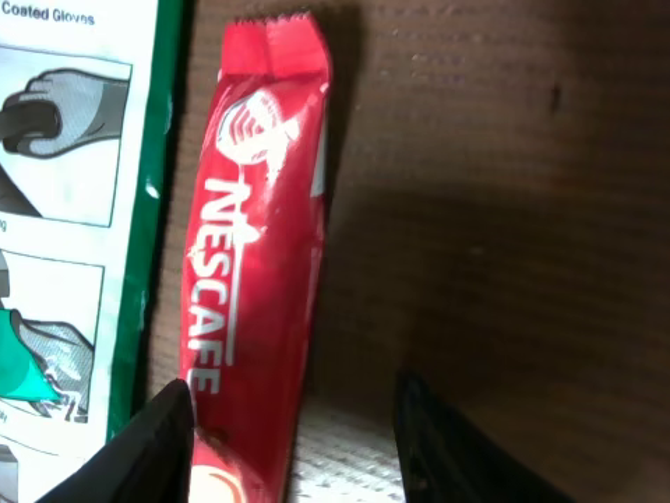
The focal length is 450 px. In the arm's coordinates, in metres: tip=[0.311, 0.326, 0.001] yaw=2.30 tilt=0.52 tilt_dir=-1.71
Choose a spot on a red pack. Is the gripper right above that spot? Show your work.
Red pack: pixel (256, 215)
Where the gripper would land: (285, 410)
Offset right in the picture ≈ -0.005 m
Offset up in the picture ≈ 0.042 m
Picture right, in the arm's axes = (cos(yaw), sin(yaw)) = (cos(2.30), sin(2.30)) = (-0.666, 0.746)
Picture up, in the arm's axes = (-sin(yaw), cos(yaw)) = (-0.746, -0.666)
Move = offset right × picture right + offset up × picture up = -0.005 × (-0.666, 0.746) + 0.042 × (-0.746, -0.666) = (-0.028, -0.032) m
New position = tip + move = (0.311, 0.326) + (-0.028, -0.032) = (0.283, 0.294) m
Distance to move = √((-0.028)² + (-0.032)²) = 0.043 m
Lined up (within 0.02 m)? 0.043 ≥ 0.02, so no
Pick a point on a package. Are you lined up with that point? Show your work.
Package: pixel (32, 111)
Where the gripper would land: (285, 410)
Offset right in the picture ≈ -0.060 m
Offset up in the picture ≈ 0.066 m
Picture right, in the arm's axes = (cos(yaw), sin(yaw)) = (cos(2.30), sin(2.30)) = (-0.666, 0.746)
Picture up, in the arm's axes = (-sin(yaw), cos(yaw)) = (-0.746, -0.666)
Move = offset right × picture right + offset up × picture up = -0.060 × (-0.666, 0.746) + 0.066 × (-0.746, -0.666) = (-0.009, -0.089) m
New position = tip + move = (0.311, 0.326) + (-0.009, -0.089) = (0.302, 0.237) m
Distance to move = √((-0.009)² + (-0.089)²) = 0.089 m
Lined up (within 0.02 m)? 0.089 ≥ 0.02, so no
